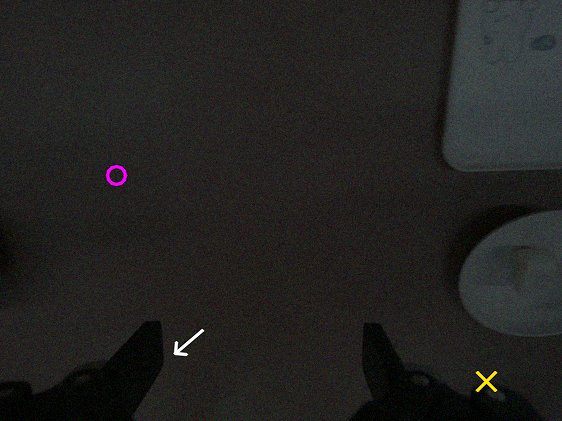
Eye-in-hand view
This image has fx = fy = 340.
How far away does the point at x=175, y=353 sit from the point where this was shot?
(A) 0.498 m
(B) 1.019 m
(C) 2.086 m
(A)

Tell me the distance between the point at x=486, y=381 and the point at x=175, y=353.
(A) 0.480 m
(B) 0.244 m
(A)

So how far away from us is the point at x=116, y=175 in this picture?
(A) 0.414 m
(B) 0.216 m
(A)

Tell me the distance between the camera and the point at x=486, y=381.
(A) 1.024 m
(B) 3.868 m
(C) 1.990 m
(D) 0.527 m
(D)

